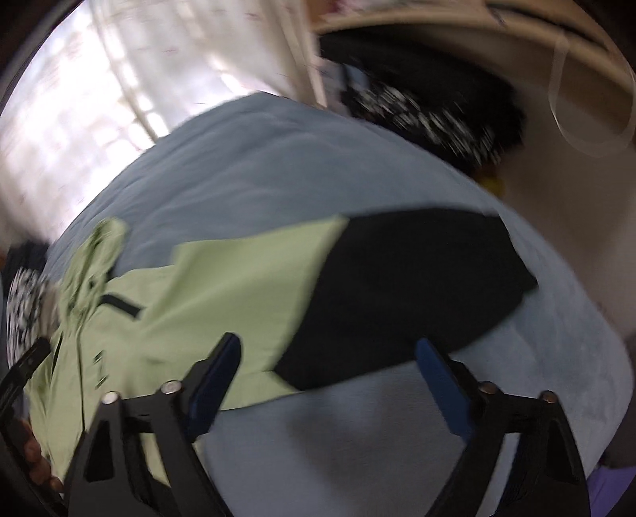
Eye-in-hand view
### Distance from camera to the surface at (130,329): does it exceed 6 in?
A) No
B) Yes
B

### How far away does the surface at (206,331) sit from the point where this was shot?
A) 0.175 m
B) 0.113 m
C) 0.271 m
C

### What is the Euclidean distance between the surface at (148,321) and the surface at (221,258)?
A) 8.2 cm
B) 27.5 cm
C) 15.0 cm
C

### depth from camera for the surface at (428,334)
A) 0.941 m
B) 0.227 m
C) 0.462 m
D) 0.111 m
B

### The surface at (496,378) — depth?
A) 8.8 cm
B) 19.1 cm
B

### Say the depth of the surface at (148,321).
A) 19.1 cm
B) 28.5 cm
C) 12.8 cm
B

